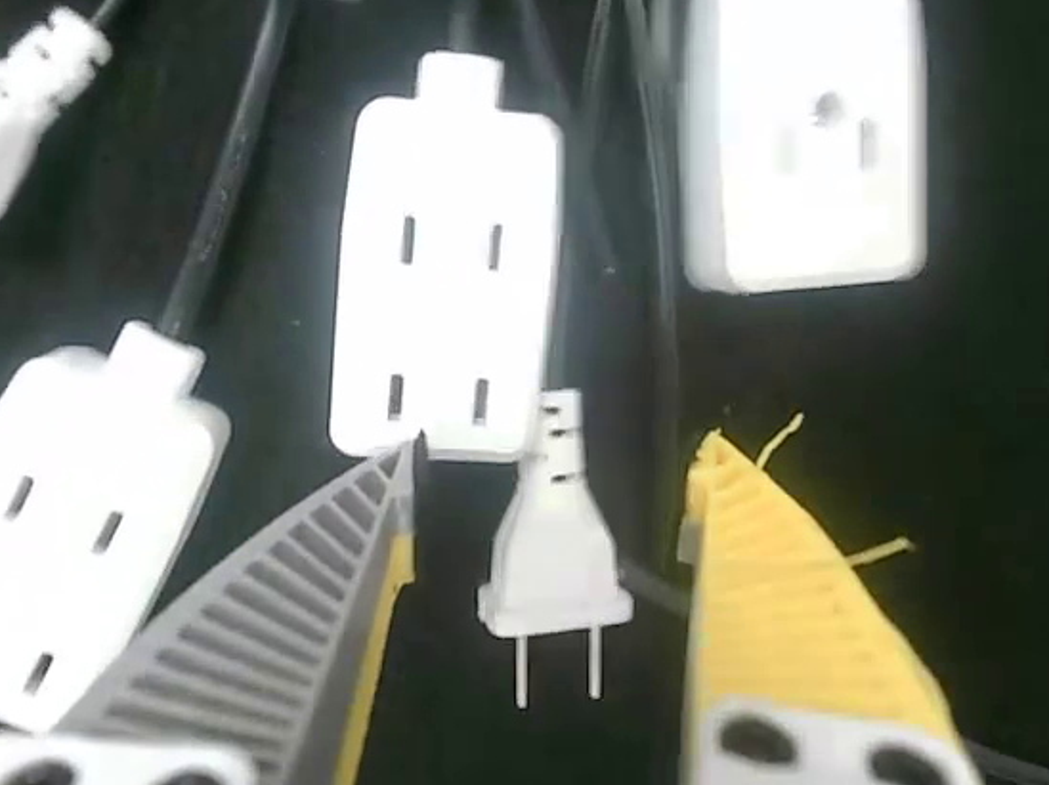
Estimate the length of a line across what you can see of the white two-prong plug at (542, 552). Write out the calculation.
True size ≈ 1.9 cm
Opposite edges: (492, 565), (611, 535)
Apparent size = √((611 - 492)² + (565 - 535)²) = 123 px
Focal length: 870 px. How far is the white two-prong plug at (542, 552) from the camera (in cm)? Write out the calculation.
Distance = focal length × true size / apparent size = 870 × 1.9 / 123 = 13.4 cm
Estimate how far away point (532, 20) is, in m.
0.126
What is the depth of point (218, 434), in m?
0.122
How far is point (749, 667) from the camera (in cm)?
8.5
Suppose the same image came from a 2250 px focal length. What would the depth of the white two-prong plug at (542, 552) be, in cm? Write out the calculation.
Distance = focal length × true size / apparent size = 2250 × 1.9 / 123 = 34.8 cm
